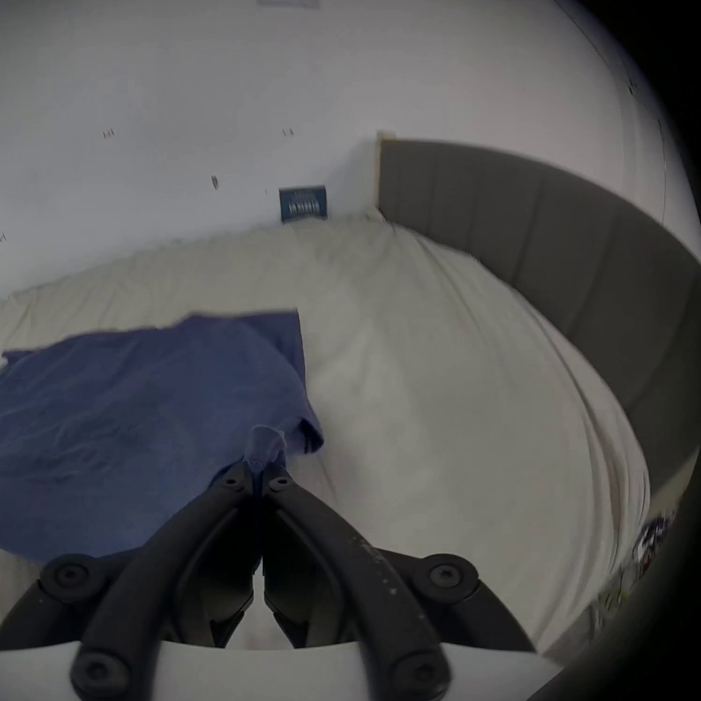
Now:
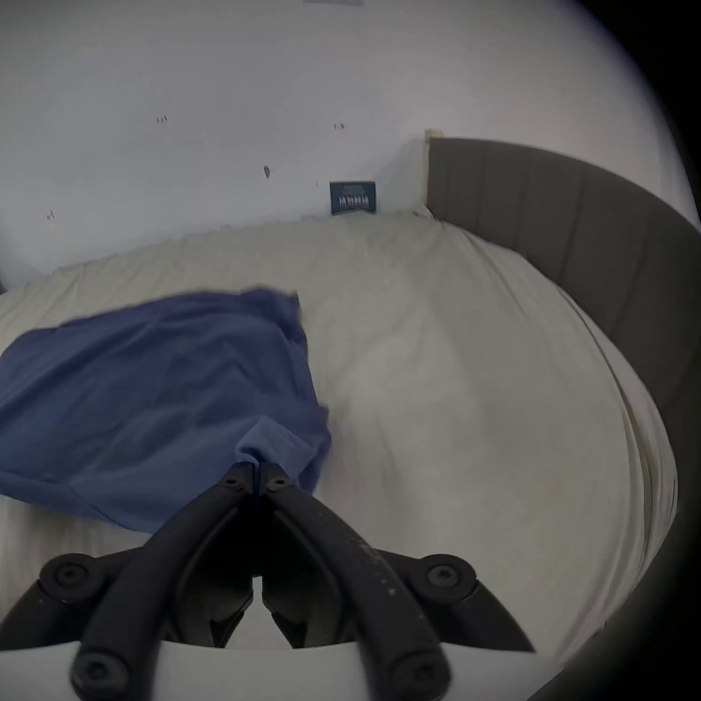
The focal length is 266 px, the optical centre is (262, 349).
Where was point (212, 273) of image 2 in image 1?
[160, 297]
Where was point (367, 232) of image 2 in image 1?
[316, 241]
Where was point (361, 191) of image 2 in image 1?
[311, 197]
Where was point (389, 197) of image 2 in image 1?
[340, 200]
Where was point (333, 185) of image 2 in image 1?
[282, 192]
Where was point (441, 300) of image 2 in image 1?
[388, 313]
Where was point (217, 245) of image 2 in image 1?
[166, 263]
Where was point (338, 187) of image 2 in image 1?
[288, 194]
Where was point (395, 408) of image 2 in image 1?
[339, 435]
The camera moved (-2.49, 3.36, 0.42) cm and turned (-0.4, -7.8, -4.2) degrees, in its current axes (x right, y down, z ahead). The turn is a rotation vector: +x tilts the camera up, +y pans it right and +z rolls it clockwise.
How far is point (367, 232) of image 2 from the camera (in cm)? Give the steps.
Same point in image 1: (316, 241)
Lens distortion: too large to triangulate
Depth: about 62.5 cm
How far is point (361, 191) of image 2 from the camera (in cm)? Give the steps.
Same point in image 1: (311, 197)
Lens distortion: too large to triangulate
Depth: about 83.2 cm
